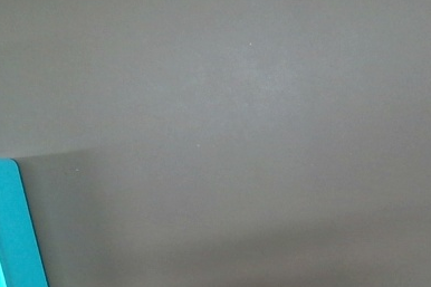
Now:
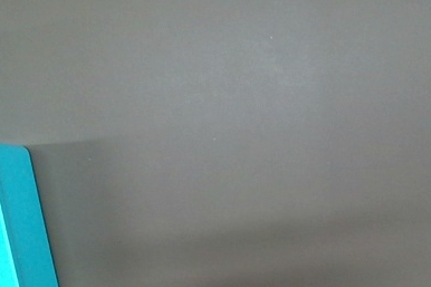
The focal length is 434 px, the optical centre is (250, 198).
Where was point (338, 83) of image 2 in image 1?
[318, 86]
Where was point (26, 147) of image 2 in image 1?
[14, 160]
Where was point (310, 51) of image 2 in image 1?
[289, 56]
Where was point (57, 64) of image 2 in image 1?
[42, 77]
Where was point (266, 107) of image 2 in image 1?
[248, 113]
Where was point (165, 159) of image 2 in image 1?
[151, 166]
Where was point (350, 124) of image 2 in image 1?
[331, 126]
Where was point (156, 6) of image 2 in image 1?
[137, 17]
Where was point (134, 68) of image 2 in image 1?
[117, 79]
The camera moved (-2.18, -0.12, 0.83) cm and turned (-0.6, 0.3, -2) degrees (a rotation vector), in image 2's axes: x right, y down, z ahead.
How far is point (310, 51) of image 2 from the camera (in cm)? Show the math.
Match in image 1: (289, 56)
Lens distortion: small
Corrected for the turn = (289, 56) rotated by (0.6, -0.3, 2) degrees = (292, 52)
Disparity in x = 292 − 310 = -18 px
Pixels from centre = 292 − 250 = 42 px
Depth = (focal length × move right − pixels from centre × move ahead) ÷ disparity = (434 × (-2.18) − 42 × 0.83) ÷ (-18) = (-946.12 − 34.86) ÷ (-18) = -980.98 ÷ (-18) = 54.5 cm
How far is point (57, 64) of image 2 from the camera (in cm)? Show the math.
Match in image 1: (42, 77)
Lens distortion: small
Corrected for the turn = (42, 77) rotated by (0.6, -0.3, 2) degrees = (43, 65)
Disparity in x = 43 − 57 = -14 px
Pixels from centre = 43 − 250 = -207 px
Depth = (focal length × move right − pixels from centre × move ahead) ÷ disparity = (434 × (-2.18) − (-207) × 0.83) ÷ (-14) = (-946.12 − (-171.81)) ÷ (-14) = -774.31 ÷ (-14) = 55.3 cm
